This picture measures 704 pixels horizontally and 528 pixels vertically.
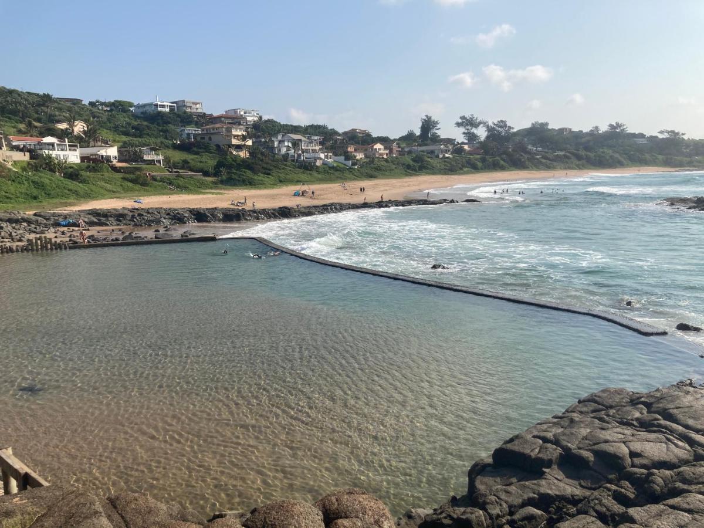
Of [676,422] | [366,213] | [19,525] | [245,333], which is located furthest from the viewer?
[366,213]

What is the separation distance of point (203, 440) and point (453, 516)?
17.4ft

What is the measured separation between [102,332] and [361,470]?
11258 millimetres

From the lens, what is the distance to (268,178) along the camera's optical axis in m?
74.8

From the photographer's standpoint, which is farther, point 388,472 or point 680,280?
point 680,280

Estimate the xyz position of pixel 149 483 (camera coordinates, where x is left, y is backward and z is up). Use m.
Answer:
(3.57, -8.49, -3.88)

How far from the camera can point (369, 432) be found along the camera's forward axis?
995cm

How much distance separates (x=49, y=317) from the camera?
1761cm

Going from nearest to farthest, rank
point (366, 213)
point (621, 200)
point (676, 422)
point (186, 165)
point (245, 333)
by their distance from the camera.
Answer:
1. point (676, 422)
2. point (245, 333)
3. point (366, 213)
4. point (621, 200)
5. point (186, 165)

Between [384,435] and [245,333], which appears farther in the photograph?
[245,333]

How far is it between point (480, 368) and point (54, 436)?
10.1 m

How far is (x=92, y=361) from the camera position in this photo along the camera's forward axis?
1362cm

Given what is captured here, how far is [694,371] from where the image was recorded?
40.8 ft

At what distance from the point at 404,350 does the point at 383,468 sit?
5.59 metres

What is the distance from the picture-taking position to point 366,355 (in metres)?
13.9

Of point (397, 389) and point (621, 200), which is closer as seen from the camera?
point (397, 389)

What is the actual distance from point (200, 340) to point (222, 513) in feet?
29.6

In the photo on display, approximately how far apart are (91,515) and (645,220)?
161 feet

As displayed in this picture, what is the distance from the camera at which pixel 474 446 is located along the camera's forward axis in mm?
9492

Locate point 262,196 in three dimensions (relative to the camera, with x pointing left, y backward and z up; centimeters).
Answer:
(1155, -6200, 875)

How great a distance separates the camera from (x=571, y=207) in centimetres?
5734

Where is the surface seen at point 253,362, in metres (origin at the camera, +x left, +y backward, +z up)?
(2.79, -13.55, -2.77)

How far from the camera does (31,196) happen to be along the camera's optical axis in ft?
156
